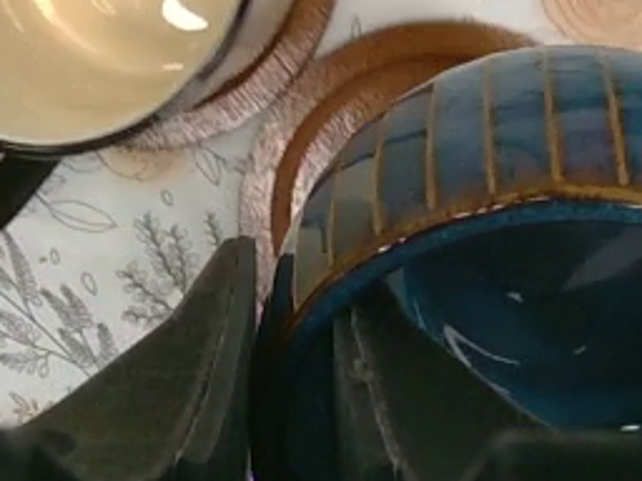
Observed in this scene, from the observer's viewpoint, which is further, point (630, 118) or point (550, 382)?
point (550, 382)

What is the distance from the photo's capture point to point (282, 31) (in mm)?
261

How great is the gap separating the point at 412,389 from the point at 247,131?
0.197 meters

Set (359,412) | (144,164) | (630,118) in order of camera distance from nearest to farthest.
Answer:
1. (359,412)
2. (630,118)
3. (144,164)

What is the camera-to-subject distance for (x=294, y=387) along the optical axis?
119 mm

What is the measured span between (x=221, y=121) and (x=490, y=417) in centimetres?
20.1

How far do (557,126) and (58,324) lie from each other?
0.740 feet

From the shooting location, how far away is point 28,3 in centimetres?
25.5

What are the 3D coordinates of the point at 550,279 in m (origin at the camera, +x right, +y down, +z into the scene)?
(0.038, 0.006, 0.168)

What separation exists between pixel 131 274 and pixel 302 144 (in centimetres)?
6.8

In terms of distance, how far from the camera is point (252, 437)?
0.393 ft

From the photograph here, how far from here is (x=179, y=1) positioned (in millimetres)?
262

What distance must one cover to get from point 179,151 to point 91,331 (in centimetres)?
6.3

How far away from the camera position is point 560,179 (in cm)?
10.2

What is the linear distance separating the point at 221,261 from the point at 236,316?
0.022 meters

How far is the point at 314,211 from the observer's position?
124mm

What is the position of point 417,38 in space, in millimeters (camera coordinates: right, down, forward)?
(25, -53, 257)

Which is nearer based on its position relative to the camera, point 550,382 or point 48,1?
point 550,382

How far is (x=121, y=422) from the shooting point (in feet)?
0.266

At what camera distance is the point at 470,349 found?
0.176 meters

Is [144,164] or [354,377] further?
[144,164]

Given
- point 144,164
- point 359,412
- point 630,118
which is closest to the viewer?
point 359,412

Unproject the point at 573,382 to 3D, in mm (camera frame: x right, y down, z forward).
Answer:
(43, 24, 171)
